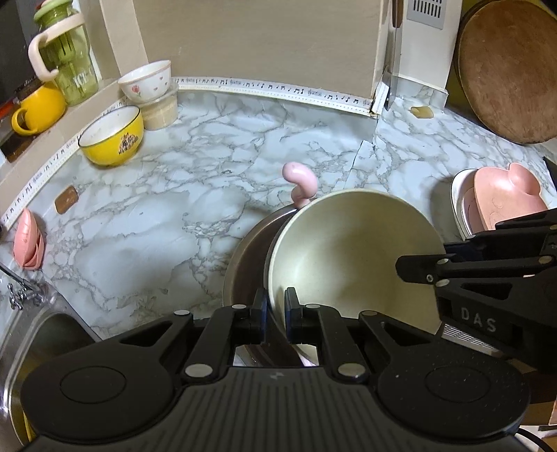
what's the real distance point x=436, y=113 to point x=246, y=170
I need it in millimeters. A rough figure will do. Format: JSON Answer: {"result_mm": 463}
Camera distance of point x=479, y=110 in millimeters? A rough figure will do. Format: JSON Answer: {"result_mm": 417}
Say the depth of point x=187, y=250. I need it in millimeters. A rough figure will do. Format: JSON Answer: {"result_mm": 294}
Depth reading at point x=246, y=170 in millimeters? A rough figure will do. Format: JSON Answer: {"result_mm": 367}
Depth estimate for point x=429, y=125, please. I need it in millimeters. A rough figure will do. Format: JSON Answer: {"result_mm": 437}
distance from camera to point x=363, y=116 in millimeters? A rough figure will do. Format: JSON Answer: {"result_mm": 358}
